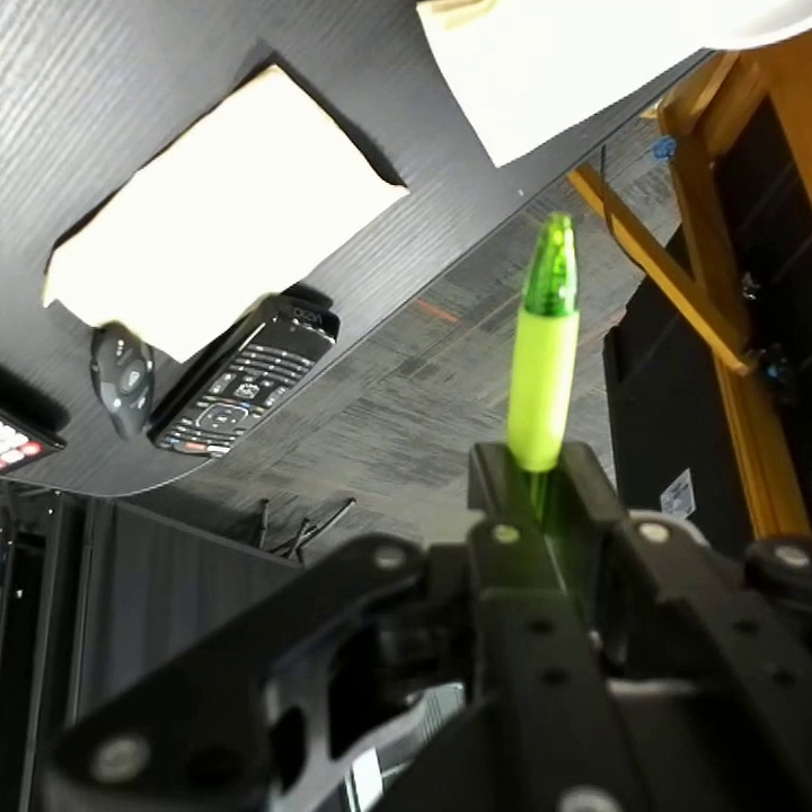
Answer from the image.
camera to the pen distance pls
approximately 6.0 inches

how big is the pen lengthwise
approximately 1.9 inches

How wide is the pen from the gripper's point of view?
approximately 0.4 inches

